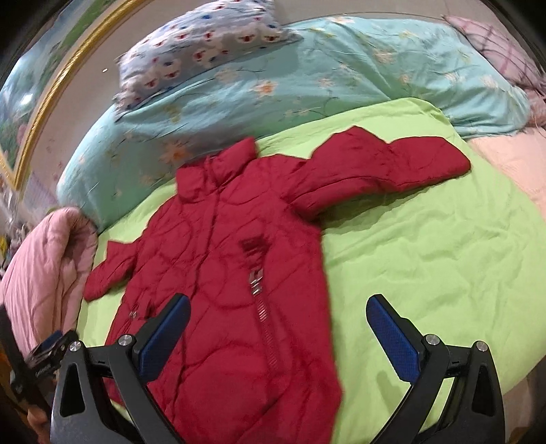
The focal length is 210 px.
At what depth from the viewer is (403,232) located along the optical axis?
0.268m

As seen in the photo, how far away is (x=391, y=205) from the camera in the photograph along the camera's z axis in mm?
304

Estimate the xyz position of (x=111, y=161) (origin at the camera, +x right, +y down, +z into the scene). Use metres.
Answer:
(-0.563, -0.247, 0.523)

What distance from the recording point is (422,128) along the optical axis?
395 mm

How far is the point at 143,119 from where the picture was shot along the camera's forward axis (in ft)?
1.549

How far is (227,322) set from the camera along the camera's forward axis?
10.27 inches

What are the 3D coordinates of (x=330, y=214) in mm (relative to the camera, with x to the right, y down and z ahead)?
(89, -31, 347)

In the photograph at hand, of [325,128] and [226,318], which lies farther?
[325,128]

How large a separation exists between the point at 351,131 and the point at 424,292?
0.287 metres

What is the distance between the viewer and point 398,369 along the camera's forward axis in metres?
0.069

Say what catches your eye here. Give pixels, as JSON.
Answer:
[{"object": "pink checked pillow", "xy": [494, 44]}]

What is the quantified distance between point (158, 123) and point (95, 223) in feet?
1.899

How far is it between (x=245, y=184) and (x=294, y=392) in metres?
0.411

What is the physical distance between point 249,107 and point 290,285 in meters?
0.494

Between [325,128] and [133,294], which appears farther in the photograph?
[325,128]

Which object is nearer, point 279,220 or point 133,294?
point 279,220

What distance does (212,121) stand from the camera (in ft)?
1.686

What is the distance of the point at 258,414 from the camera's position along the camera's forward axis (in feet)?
0.482
